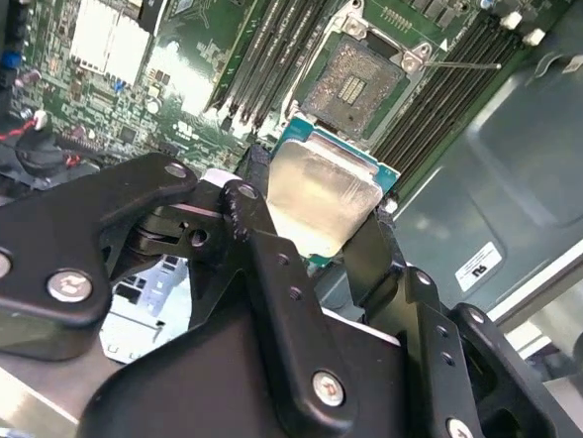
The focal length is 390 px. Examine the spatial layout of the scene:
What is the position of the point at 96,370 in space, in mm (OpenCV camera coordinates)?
(-31, 24, 61)

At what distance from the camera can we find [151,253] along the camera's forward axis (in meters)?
0.10

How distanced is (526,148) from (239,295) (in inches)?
8.82

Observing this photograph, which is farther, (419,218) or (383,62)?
(419,218)

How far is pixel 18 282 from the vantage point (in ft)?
0.18

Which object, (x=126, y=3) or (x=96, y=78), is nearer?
(x=126, y=3)

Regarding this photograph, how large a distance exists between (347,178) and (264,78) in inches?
6.45

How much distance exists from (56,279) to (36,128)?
0.29 metres

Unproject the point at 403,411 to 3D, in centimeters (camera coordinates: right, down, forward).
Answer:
(2.1, 3.7, 7.4)

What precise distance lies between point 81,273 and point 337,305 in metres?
0.31

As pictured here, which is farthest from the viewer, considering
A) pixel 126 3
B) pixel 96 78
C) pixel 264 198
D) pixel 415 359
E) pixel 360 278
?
pixel 96 78

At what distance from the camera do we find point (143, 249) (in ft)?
0.32

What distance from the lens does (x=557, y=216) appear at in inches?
7.79

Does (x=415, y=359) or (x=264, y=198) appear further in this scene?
(x=264, y=198)

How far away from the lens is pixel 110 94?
28.4 cm

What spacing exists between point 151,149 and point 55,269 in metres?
0.27

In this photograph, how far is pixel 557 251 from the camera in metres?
0.19

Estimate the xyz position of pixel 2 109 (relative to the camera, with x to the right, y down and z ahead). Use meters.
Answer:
(-0.211, -0.080, 0.281)

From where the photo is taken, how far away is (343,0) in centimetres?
24.8

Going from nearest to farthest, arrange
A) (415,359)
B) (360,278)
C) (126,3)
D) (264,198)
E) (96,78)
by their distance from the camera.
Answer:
(415,359) < (264,198) < (360,278) < (126,3) < (96,78)

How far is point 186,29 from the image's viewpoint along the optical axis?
0.26 m

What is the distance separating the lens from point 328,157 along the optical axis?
0.443 ft

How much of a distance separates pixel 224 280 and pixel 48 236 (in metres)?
0.04
